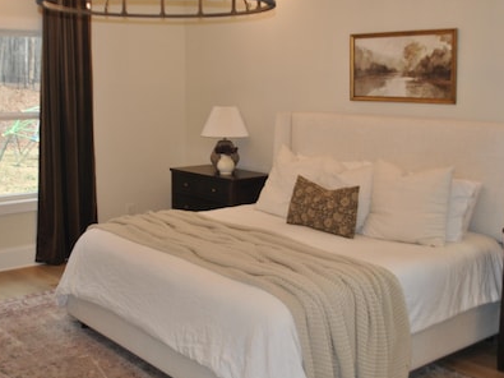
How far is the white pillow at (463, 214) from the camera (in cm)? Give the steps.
Endpoints: (466, 179), (458, 241)
Physical span ≈ 36.3 cm
Span in the image = √((466 − 458)² + (241 − 179)²) = 63 px
Focal length ≈ 670 px
Depth = focal length × physical span / span in the image = 670 × 36.3 / 63 = 386.0 cm
